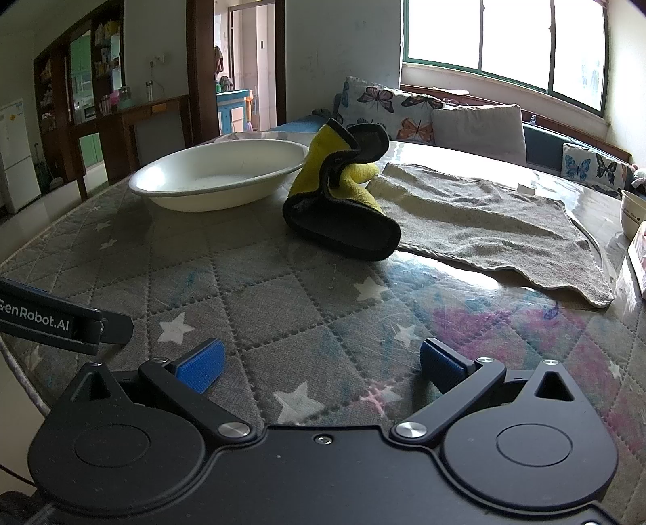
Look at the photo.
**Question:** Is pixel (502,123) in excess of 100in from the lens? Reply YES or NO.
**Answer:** NO

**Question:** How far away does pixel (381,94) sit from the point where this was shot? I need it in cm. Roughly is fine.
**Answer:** About 150cm.

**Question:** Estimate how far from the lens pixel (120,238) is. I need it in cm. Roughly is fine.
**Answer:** I'd estimate 26cm.

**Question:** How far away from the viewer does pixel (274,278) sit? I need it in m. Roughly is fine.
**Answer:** Estimated at 0.21m.

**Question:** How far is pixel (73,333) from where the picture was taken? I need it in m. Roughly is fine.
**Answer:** About 0.09m from the camera.

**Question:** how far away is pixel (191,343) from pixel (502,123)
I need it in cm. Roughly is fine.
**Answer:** roughly 186cm

